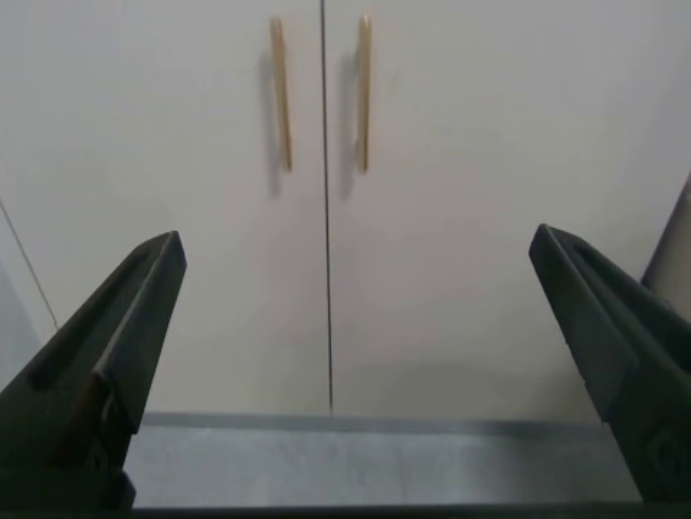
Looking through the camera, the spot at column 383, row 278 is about fifty-eight centimetres away.
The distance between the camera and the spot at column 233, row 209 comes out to fifty-three centimetres.
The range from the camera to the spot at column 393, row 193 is fifty-two centimetres.
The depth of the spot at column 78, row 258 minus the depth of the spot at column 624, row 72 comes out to twelve centimetres.
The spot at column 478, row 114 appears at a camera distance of forty-seven centimetres.
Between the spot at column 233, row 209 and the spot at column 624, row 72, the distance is forty-one centimetres.
